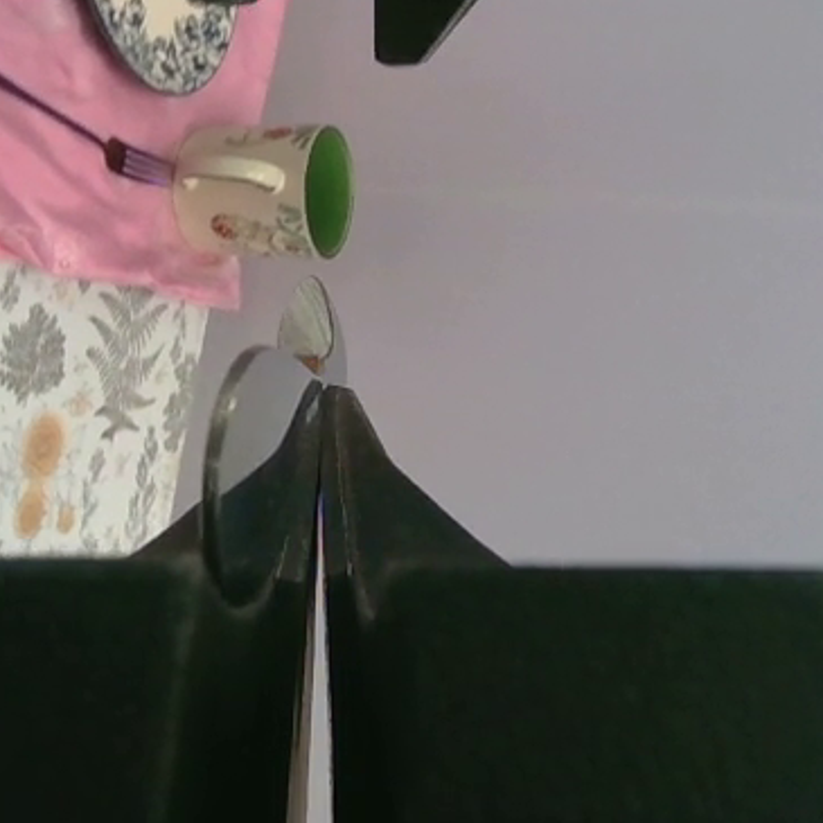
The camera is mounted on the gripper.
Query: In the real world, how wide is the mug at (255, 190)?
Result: About 9.2 centimeters, judging by the image.
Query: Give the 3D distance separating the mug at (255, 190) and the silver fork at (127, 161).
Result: About 9.2 centimeters, straight-line.
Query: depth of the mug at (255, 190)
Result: Around 63.3 centimeters.
